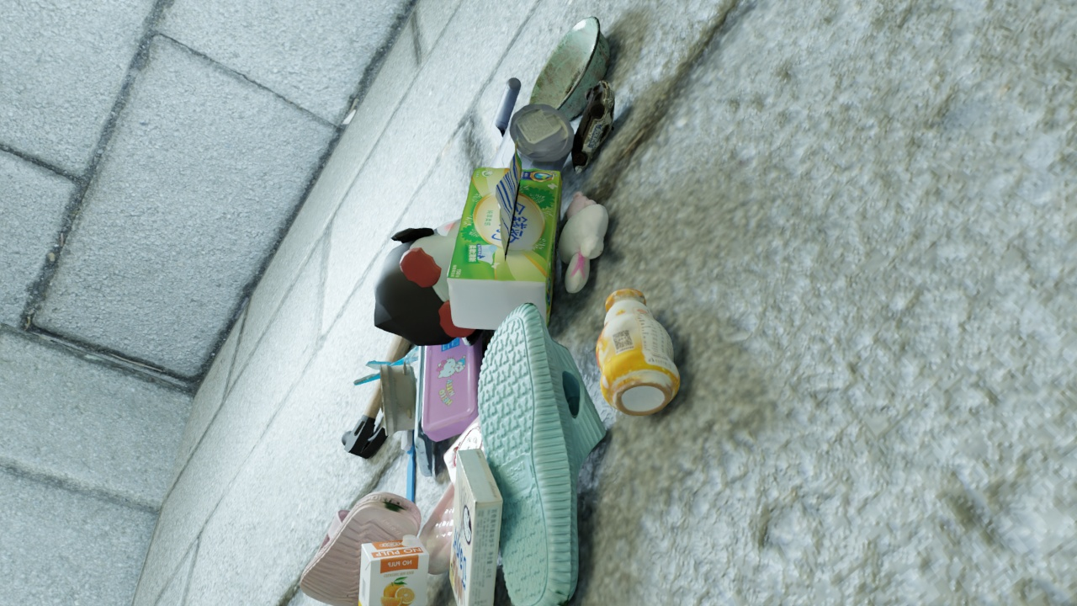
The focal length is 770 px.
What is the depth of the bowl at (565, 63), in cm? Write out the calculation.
Opposite edges: (595, 17), (542, 104)
Physical size: about 13.6 cm
Size in pixels = sqrt((595 - 542)^2 + (104 - 17)^2) = 102 px
Distance from the camera = focal length * physical size / size in pixels = 770 * 13.6 / 102 = 102.7 cm
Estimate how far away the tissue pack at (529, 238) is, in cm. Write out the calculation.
Opposite edges: (505, 170), (488, 330)
Physical size: about 17.2 cm
Size in pixels = sqrt((505 - 488)^2 + (330 - 170)^2) = 161 px
Distance from the camera = focal length * physical size / size in pixels = 770 * 17.2 / 161 = 82.3 cm
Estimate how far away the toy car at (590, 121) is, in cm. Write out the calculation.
Opposite edges: (609, 83), (578, 172)
Physical size: about 11.2 cm
Size in pixels = sqrt((609 - 578)^2 + (172 - 83)^2) = 94 px
Distance from the camera = focal length * physical size / size in pixels = 770 * 11.2 / 94 = 91.7 cm
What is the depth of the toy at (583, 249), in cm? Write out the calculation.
Opposite edges: (592, 199), (568, 292)
Physical size: about 10.1 cm
Size in pixels = sqrt((592 - 568)^2 + (292 - 199)^2) = 96 px
Distance from the camera = focal length * physical size / size in pixels = 770 * 10.1 / 96 = 81.0 cm
